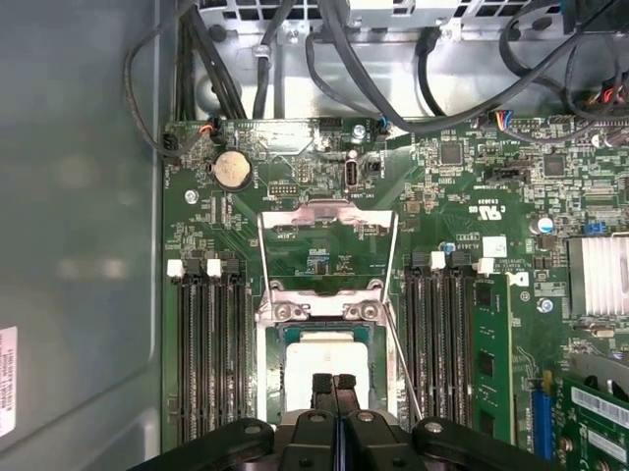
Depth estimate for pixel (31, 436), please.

Maybe 12.0 centimeters.

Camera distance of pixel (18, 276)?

That's 11.4 centimeters.

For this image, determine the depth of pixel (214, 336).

Estimated at 21.2 centimeters.

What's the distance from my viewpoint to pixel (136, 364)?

It's 18.9 centimeters away.

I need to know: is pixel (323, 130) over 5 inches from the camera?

Yes

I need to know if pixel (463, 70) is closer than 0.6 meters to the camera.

Yes

